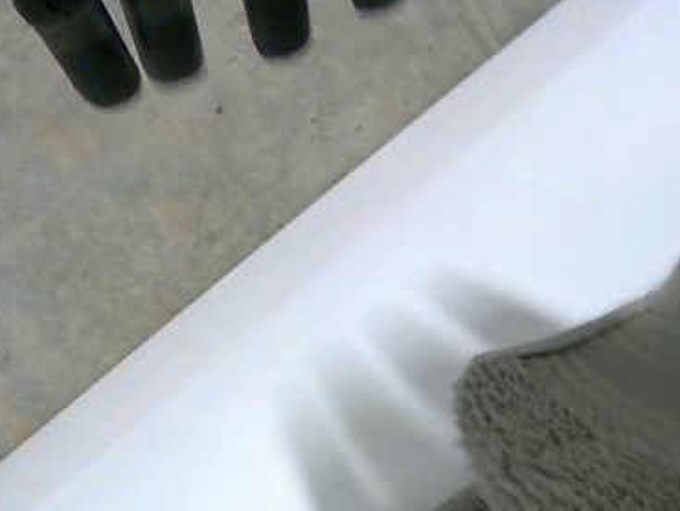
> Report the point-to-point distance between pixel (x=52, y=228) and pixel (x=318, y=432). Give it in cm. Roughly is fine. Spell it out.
thirty-five centimetres
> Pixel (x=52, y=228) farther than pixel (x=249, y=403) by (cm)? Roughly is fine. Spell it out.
twenty-one centimetres
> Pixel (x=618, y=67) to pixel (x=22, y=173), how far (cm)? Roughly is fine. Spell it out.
forty centimetres
